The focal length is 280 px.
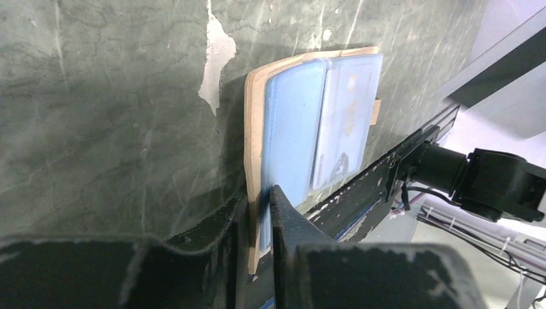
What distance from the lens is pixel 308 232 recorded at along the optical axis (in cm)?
8.4

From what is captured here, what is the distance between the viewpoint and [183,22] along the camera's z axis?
0.100 m

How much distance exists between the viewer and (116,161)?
0.325 ft

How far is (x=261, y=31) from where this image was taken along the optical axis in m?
0.128

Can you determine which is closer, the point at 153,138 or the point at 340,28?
the point at 153,138

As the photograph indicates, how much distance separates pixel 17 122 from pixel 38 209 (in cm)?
2.8

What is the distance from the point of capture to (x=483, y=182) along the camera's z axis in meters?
0.346

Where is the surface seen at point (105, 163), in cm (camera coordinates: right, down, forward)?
(-5.8, 0.2, 9.7)

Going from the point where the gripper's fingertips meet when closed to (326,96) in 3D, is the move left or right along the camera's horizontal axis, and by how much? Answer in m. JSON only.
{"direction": "right", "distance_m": 0.039}

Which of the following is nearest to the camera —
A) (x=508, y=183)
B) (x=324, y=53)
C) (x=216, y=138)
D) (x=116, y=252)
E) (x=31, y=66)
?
(x=116, y=252)

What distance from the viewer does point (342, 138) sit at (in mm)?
205

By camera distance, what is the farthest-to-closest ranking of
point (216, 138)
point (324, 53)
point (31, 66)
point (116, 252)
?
point (324, 53), point (216, 138), point (31, 66), point (116, 252)

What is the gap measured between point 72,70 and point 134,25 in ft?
0.077

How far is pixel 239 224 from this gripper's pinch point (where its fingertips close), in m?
0.055

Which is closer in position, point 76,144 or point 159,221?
point 76,144

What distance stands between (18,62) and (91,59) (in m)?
0.017

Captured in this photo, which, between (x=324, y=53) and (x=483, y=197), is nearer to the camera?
(x=324, y=53)

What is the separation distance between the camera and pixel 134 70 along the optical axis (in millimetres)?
93

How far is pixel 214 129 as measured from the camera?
0.127 metres

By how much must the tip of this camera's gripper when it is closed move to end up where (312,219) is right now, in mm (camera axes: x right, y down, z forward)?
(41, 36, 88)

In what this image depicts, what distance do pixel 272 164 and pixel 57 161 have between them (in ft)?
0.300

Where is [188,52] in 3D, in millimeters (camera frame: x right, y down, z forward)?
(-32, -39, 105)

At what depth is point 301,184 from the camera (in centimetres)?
18.3

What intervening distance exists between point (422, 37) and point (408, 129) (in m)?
0.124

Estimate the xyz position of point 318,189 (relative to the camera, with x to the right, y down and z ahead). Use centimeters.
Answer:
(3.4, 2.5, 20.6)

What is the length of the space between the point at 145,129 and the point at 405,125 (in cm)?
34.0

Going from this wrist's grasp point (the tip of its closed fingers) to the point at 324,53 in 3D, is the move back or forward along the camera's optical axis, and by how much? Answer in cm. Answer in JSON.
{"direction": "forward", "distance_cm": 1.9}
